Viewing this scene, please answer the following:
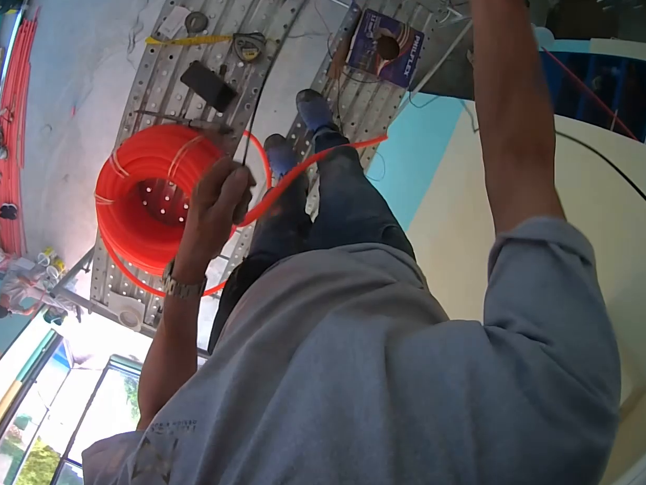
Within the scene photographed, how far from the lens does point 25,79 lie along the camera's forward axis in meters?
1.898

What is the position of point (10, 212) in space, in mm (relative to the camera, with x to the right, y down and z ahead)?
(-3559, -290, 2365)

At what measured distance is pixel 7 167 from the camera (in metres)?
2.226

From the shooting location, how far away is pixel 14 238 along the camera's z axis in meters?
2.564

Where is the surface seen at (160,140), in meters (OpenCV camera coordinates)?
(-0.414, -0.264, 0.723)

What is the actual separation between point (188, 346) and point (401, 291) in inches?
11.04

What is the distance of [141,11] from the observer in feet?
6.190

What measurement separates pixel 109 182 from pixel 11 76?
3.224m

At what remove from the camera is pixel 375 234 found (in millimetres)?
549

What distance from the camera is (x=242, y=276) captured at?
1.589ft

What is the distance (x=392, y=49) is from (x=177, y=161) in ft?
3.035

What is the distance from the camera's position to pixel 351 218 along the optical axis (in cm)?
57.8

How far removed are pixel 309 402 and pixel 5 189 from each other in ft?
13.986

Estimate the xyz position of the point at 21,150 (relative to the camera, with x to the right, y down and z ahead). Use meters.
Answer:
(-3.188, -0.953, 2.189)

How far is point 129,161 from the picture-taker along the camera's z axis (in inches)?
26.59

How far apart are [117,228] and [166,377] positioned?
21.60 inches

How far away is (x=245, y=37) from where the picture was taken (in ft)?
2.319

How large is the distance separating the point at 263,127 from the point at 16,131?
2780mm
